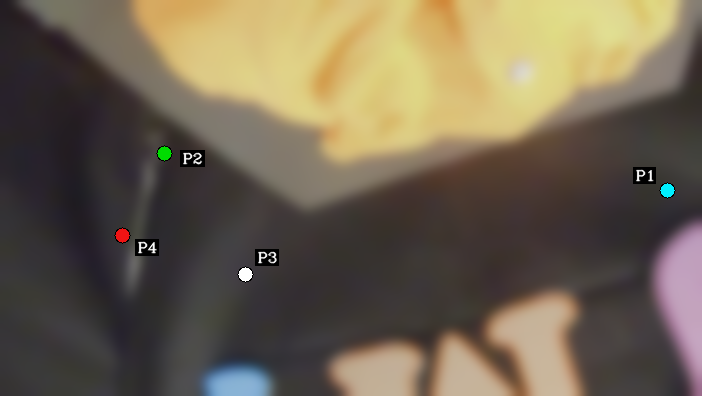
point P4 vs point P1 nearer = point P1
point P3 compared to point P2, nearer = point P3
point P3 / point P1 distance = 66.9 cm
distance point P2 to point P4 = 26.2 cm
